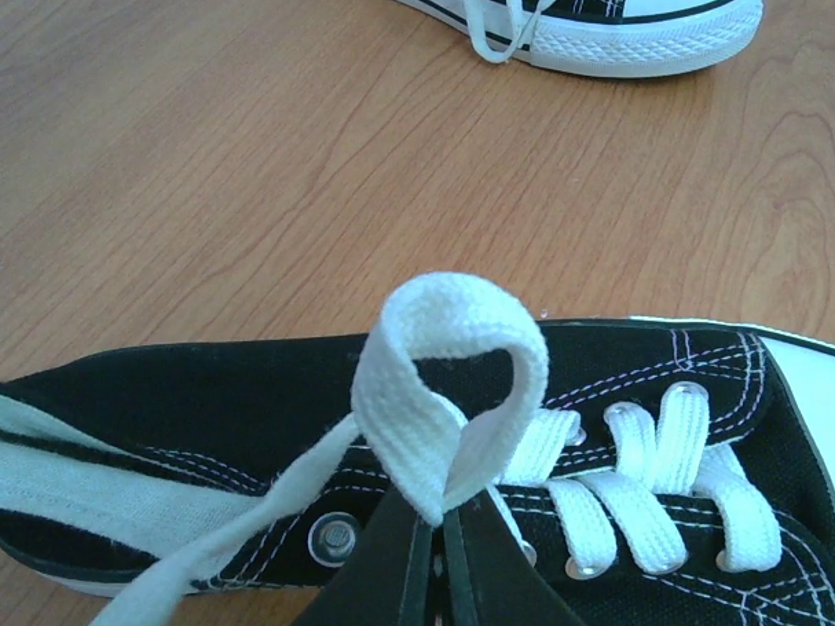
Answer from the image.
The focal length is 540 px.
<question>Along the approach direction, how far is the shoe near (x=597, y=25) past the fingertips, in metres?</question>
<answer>Counting only the direction the gripper points, the shoe near (x=597, y=25) is ahead of the jaw tips by 0.200 m.</answer>
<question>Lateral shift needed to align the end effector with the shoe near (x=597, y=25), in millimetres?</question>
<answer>The left/right displacement of the shoe near (x=597, y=25) relative to the tool tip is 71 mm to the right.</answer>
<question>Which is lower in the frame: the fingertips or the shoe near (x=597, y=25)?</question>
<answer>The fingertips are lower in the frame.</answer>
